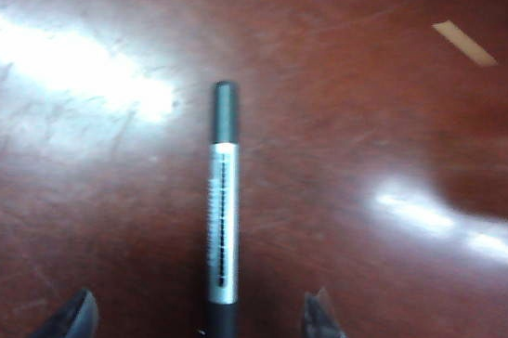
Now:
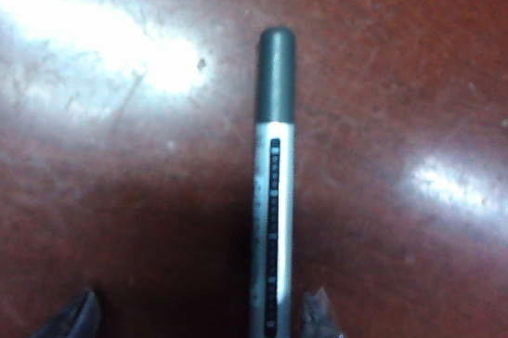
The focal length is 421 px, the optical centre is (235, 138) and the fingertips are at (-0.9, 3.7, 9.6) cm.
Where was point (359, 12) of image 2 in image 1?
[280, 70]
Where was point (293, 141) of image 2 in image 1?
[237, 156]
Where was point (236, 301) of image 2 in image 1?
[199, 264]
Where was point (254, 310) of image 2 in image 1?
[210, 268]
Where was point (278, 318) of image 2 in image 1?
[228, 274]
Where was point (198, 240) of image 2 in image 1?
[172, 223]
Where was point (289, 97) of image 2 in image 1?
[233, 127]
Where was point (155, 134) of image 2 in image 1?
[143, 151]
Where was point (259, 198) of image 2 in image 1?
[213, 193]
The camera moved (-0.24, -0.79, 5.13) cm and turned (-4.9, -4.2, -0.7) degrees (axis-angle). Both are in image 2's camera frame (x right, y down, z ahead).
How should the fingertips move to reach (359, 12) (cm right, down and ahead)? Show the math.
In image 1: (280, 70)
Lens distortion: small
Without the rotation = (280, 70) rotated by (4.9, 4.2, 0.7) degrees = (314, 32)
Disparity in x = 314 - 359 = -45 px
Pixels from centre = 314 - 235 = 79 px
Depth = (focal length * move right - pixels from centre * move ahead) / disparity = (421 * (-0.24) - 79 * 5.13) / (-45) = (-101.04 - 405.27) / (-45) = -506.31 / (-45) = 11.3 cm
Right of the camera = (x - centre x) * depth / focal length = (359 - 235) * 11.3 / 421 = 3.3 cm
Down from the camera = (y - centre y) * depth / focal length = (12 - 138) * 11.3 / 421 = -3.4 cm
From the fingertips = (right, down, depth) - fingertips = (3.3, -3.4, 11.3) - (-0.9, 3.7, 9.6) = (4.2, -7.1, 1.7) cm
If I closed now, would that point be between the fingertips? no
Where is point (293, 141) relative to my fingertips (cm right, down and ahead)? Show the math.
In image 1: (237, 156)
Lens distortion: small
Without the rotation = (237, 156) rotated by (4.9, 4.2, 0.7) degrees = (268, 120)
Disparity in x = 268 - 293 = -25 px
Pixels from centre = 268 - 235 = 33 px
Depth = (focal length * move right - pixels from centre * move ahead) / disparity = (421 * (-0.24) - 33 * 5.13) / (-25) = (-101.04 - 169.29) / (-25) = -270.33 / (-25) = 10.8 cm
Right of the camera = (x - centre x) * depth / focal length = (293 - 235) * 10.8 / 421 = 1.5 cm
Down from the camera = (y - centre y) * depth / focal length = (141 - 138) * 10.8 / 421 = 0.1 cm
From the fingertips = (right, down, depth) - fingertips = (1.5, 0.1, 10.8) - (-0.9, 3.7, 9.6) = (2.4, -3.6, 1.2) cm
If I closed now, would that point be between the fingertips? no
